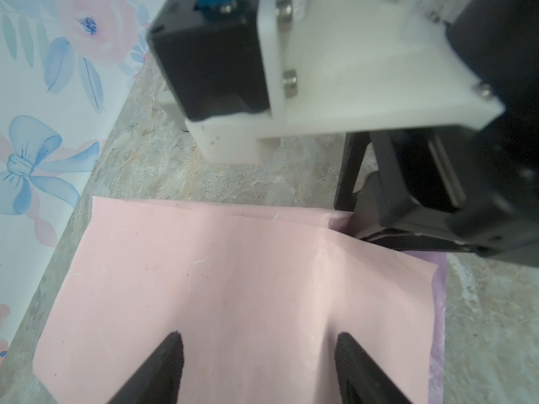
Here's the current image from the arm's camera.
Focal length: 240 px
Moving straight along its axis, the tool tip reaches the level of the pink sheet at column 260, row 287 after 1.3 inches.
